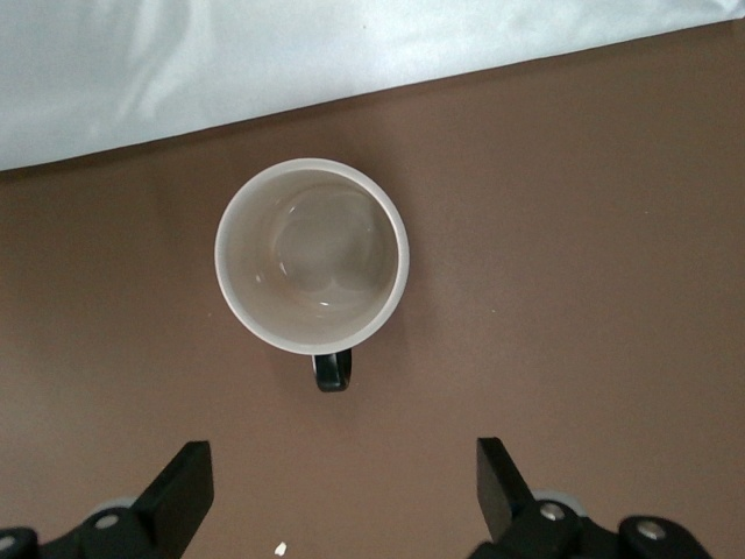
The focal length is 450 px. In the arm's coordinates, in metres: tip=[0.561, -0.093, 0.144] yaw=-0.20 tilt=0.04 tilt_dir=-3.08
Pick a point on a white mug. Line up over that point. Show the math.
White mug: at (313, 256)
Where the gripper would land: (365, 341)
Error right in the picture ~ -0.034 m
Error up in the picture ~ 0.058 m
Picture right, in the arm's axes = (cos(yaw), sin(yaw)) = (cos(-0.20), sin(-0.20)) = (0.980, -0.199)
Picture up, in the arm's axes = (-sin(yaw), cos(yaw)) = (0.199, 0.980)
Move = error right * picture right + error up * picture up = -0.034 * (0.980, -0.199) + 0.058 * (0.199, 0.980) = (-0.022, 0.064) m
New position = tip + move = (0.561, -0.093) + (-0.022, 0.064) = (0.539, -0.029) m
Distance to move = sqrt((-0.022)**2 + 0.064**2) = 0.068 m
Lined up already (within 0.02 m)? 0.068 >= 0.02, so no
